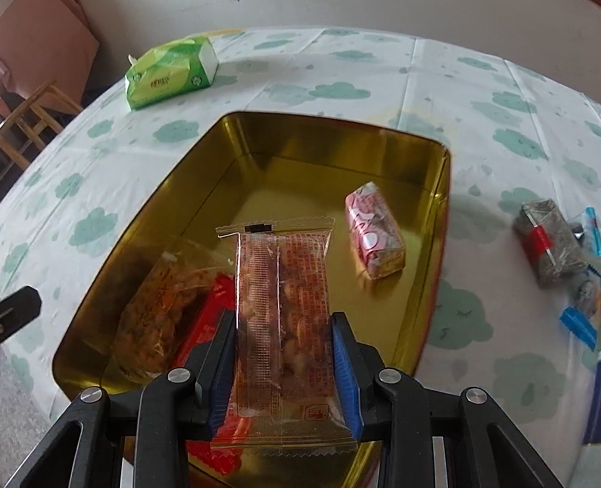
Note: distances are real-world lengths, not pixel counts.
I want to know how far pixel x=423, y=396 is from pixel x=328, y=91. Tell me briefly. Roughly 32.6 centimeters.
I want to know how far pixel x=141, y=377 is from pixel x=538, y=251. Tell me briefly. Roughly 27.3 centimeters.
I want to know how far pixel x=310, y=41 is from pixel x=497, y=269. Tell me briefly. Roughly 45.3 centimeters.
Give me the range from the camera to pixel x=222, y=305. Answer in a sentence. I'd estimate 17.0 centimeters.
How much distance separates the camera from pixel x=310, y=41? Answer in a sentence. Pixel x=310, y=41 sits about 42.1 centimeters away.
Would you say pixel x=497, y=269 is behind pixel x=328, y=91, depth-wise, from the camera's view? no
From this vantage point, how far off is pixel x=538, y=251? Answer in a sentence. The camera is 15.7 centimeters from pixel x=538, y=251.
